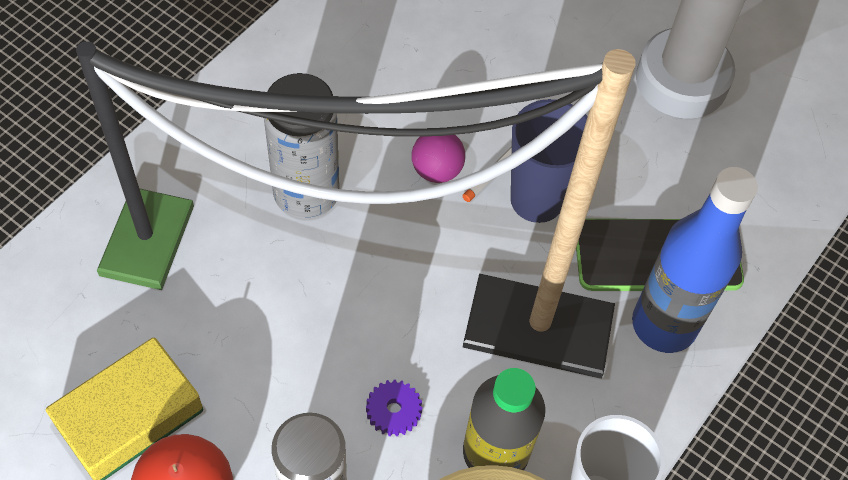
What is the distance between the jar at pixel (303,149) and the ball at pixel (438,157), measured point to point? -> Roughly 146mm
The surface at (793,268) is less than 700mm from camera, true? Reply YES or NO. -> NO
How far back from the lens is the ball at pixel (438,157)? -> Roughly 1073mm
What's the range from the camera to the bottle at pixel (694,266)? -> Roughly 912mm
